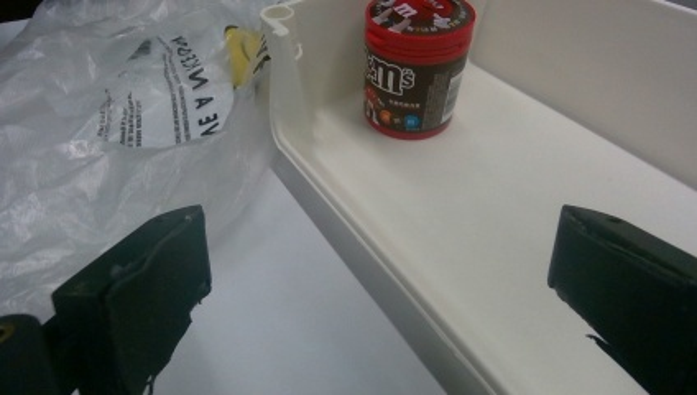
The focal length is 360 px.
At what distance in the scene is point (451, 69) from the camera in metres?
0.208

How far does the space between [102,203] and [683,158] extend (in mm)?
333

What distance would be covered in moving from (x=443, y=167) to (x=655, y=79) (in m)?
0.136

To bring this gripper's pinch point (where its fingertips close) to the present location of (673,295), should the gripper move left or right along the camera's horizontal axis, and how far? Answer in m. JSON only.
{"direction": "right", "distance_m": 0.047}

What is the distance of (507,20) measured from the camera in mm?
274

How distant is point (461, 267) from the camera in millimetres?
188

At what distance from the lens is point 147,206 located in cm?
17.2

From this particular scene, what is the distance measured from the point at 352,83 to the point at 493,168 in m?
0.119

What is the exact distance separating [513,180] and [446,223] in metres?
0.058

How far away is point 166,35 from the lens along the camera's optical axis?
327 millimetres

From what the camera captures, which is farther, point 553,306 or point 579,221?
point 553,306

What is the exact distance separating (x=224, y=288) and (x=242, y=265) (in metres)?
0.015

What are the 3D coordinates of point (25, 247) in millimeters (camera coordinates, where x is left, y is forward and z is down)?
(146, 160, 23)

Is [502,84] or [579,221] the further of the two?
[502,84]

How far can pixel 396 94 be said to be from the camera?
0.220 metres

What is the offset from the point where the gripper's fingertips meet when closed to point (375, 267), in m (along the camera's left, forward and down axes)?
(-0.005, 0.061, 0.028)

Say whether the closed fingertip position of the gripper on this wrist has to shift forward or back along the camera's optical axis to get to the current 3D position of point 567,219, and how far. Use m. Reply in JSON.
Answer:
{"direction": "back", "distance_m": 0.031}

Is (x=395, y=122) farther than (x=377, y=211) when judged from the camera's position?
Yes

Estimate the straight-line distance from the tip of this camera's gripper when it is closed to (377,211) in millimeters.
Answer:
97

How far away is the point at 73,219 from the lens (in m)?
0.172

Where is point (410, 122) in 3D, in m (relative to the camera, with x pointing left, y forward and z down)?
(-0.041, 0.233, -0.048)

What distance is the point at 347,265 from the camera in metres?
0.189

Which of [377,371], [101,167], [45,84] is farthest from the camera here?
[45,84]

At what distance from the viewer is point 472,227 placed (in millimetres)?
203

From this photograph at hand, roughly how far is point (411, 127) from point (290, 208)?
0.096 m

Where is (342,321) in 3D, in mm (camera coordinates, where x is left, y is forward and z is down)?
(2, 172, 60)

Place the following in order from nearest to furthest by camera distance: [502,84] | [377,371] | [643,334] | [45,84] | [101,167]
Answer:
1. [643,334]
2. [377,371]
3. [101,167]
4. [45,84]
5. [502,84]
